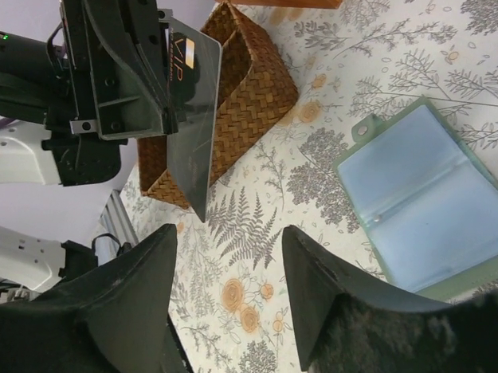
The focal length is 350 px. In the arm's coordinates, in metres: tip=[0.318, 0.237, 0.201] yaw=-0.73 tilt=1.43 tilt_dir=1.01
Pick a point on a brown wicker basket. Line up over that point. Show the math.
Brown wicker basket: pixel (256, 87)
Where the gripper would land: (422, 288)
Error right in the image ≈ -0.102 m
Error up in the image ≈ 0.234 m
Image right, in the arm's axes = (cos(yaw), sin(yaw)) = (cos(-0.73), sin(-0.73)) = (0.745, -0.667)
Image up, in the arm's axes = (-sin(yaw), cos(yaw)) = (0.667, 0.745)
Move = error right · image right + error up · image up = -0.102 · (0.745, -0.667) + 0.234 · (0.667, 0.745) = (0.080, 0.242) m
Target = tip + move = (0.318, 0.237) + (0.080, 0.242) = (0.398, 0.479) m
Distance to move = √(0.080² + 0.242²) = 0.255 m
Lined up already (within 0.02 m)? 0.255 ≥ 0.02, so no
